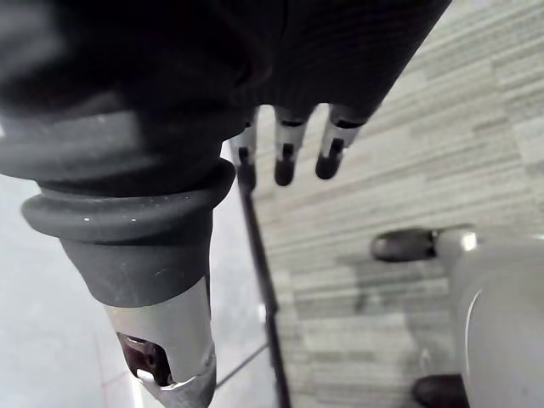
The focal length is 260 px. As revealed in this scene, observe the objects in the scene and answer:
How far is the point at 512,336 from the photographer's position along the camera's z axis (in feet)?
0.554

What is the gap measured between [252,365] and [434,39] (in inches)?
30.30

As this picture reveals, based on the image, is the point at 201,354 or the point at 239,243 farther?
the point at 239,243

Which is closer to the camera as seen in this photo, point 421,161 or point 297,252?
point 421,161

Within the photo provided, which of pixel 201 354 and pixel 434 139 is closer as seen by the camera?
pixel 201 354

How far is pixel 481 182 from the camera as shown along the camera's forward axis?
0.471 metres

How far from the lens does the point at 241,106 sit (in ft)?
0.186

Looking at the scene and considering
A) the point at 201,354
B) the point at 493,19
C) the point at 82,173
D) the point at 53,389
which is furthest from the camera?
the point at 493,19

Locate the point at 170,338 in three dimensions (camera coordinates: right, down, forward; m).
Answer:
(-0.027, 0.034, 0.073)

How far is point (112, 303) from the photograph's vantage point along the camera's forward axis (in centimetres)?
6.5

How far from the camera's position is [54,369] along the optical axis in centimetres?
26.4

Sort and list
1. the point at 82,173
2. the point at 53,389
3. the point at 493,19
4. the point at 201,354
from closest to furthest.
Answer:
the point at 82,173, the point at 201,354, the point at 53,389, the point at 493,19

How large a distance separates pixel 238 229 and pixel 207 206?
558 millimetres

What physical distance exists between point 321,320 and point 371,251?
20.0 cm

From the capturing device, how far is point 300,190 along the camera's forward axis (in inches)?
24.88

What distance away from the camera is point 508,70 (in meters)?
0.460

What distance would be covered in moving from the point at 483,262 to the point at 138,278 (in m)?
0.277

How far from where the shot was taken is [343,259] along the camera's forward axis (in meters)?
0.581

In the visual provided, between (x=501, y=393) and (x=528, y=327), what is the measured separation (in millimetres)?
48

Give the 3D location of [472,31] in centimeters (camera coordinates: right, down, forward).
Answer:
(40.5, -36.1, 48.8)

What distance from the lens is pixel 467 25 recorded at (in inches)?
19.35

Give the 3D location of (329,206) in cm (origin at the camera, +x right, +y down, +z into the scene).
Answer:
(15.1, -2.2, 59.9)

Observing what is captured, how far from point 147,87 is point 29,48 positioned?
1.4 cm
